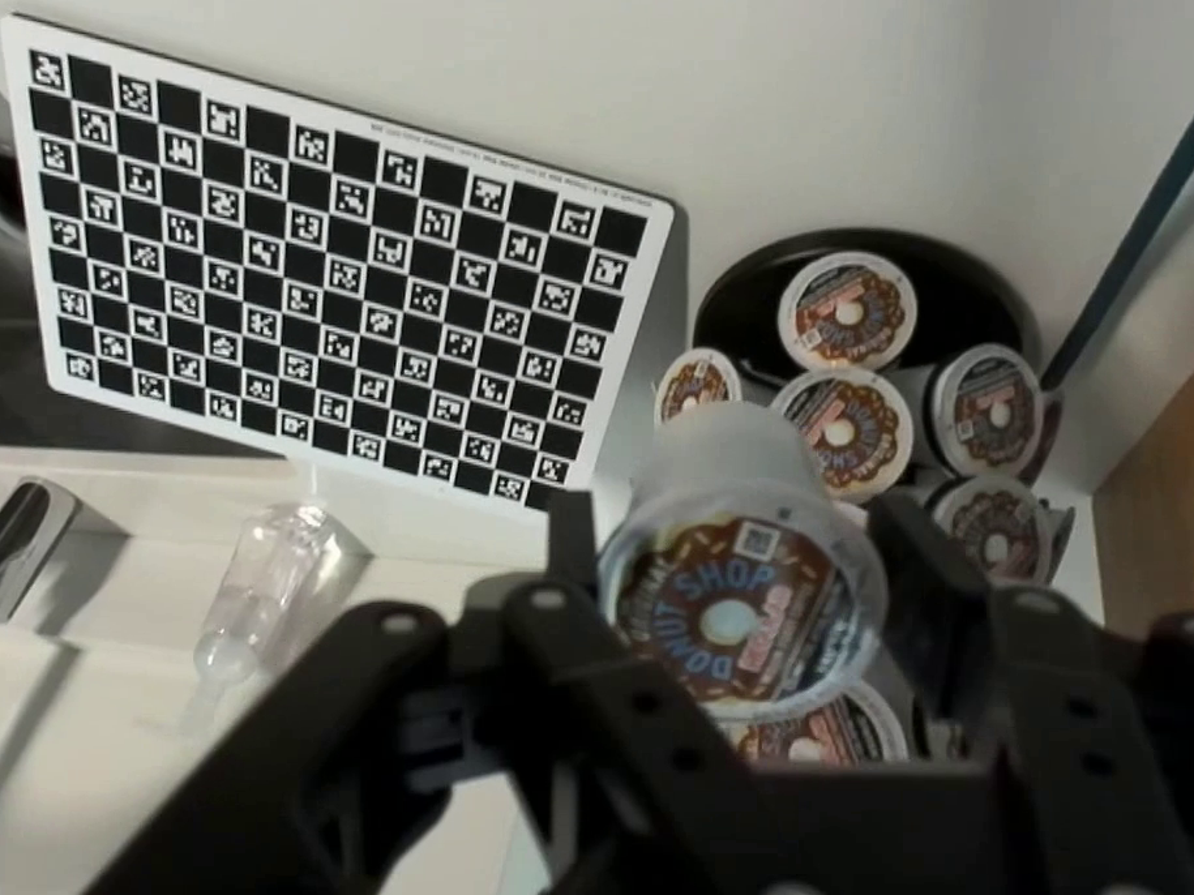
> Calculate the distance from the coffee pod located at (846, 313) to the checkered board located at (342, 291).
approximately 23.5 cm
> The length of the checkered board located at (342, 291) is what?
approximately 29.6 cm
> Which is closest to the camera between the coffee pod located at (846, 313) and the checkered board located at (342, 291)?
the coffee pod
